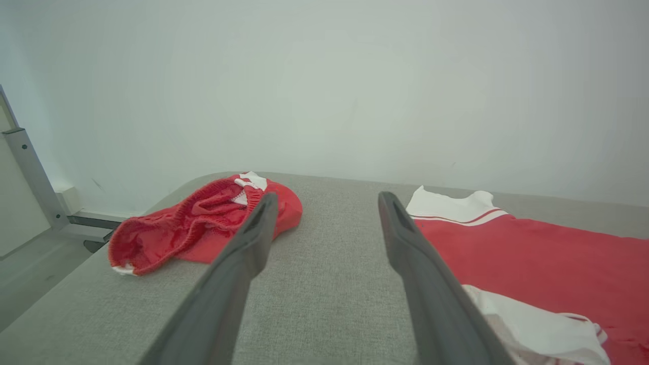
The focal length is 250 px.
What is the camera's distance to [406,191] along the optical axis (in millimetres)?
445

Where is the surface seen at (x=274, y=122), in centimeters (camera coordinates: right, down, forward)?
(-12.5, -18.2, 62.3)

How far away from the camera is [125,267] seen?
0.254m

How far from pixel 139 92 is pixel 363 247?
0.708 metres

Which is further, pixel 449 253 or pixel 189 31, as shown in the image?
pixel 189 31

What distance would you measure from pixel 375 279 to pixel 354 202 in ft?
0.520

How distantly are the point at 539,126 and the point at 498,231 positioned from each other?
1.438 feet

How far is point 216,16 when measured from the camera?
21.04 inches

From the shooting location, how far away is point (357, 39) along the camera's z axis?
0.527m

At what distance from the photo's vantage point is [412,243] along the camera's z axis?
0.082 meters

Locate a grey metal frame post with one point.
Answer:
[34,173]

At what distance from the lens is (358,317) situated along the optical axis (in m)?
0.224

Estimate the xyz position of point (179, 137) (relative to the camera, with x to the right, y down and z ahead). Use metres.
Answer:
(-0.397, -0.157, 0.667)

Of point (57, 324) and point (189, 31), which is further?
point (189, 31)

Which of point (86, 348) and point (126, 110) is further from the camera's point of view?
point (126, 110)

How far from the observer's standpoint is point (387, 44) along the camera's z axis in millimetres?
525

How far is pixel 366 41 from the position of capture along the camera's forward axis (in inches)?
20.75

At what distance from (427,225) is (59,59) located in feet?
3.219
